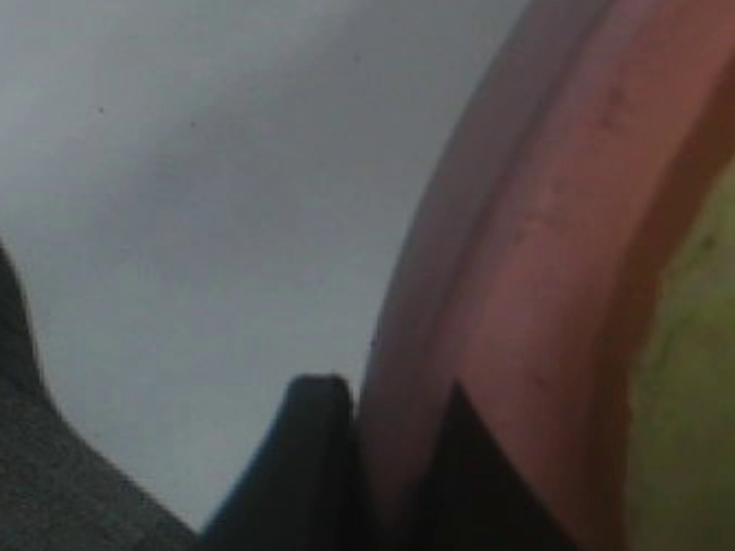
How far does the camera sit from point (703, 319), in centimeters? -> ~13.0 centimeters
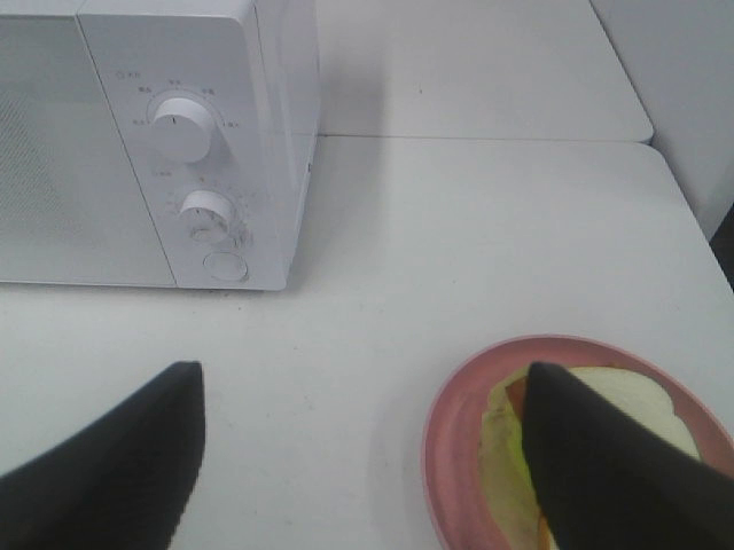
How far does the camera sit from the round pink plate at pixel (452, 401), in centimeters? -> ~41.8 centimeters
